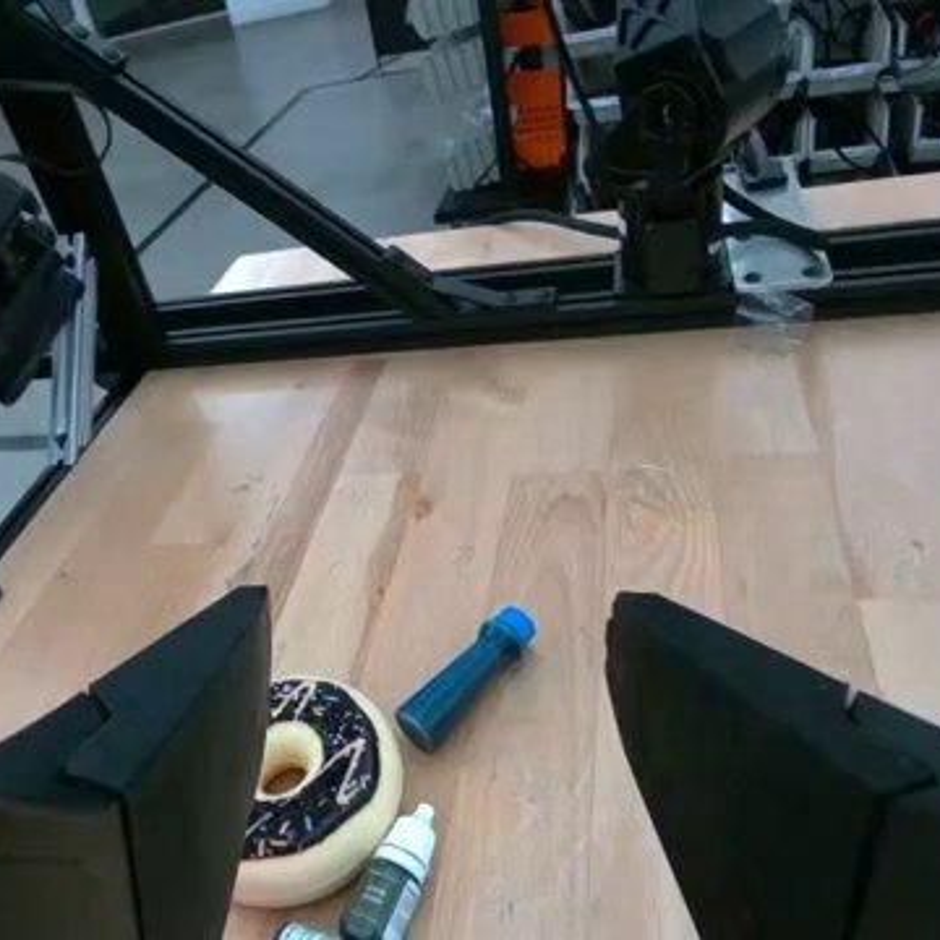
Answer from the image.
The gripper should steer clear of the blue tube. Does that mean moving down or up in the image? up
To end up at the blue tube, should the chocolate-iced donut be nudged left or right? right
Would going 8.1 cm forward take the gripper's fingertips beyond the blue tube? nope
